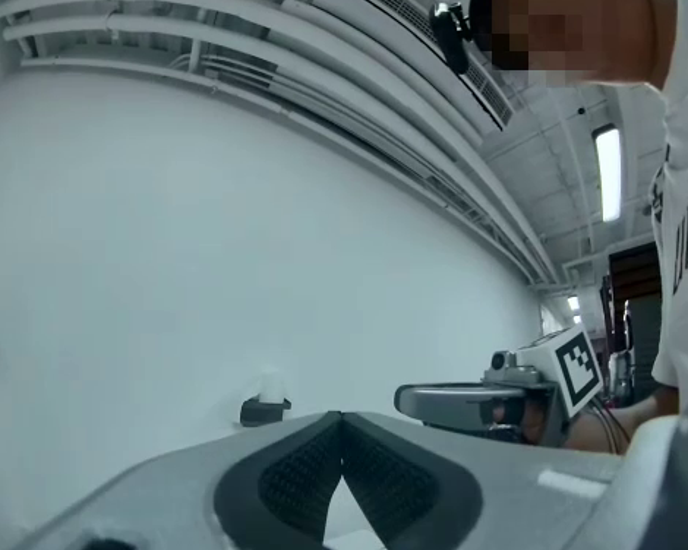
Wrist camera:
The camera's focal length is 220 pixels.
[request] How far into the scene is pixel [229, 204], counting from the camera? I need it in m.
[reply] Around 0.858 meters.
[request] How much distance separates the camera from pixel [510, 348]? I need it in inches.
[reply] Around 79.2 inches.
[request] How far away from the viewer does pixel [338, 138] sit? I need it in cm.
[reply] Around 121.5 centimeters.
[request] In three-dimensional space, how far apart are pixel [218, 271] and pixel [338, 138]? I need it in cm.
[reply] Around 100.5 centimeters.
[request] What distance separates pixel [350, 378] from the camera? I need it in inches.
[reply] Around 35.9 inches.
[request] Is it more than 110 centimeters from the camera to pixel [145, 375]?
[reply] No.
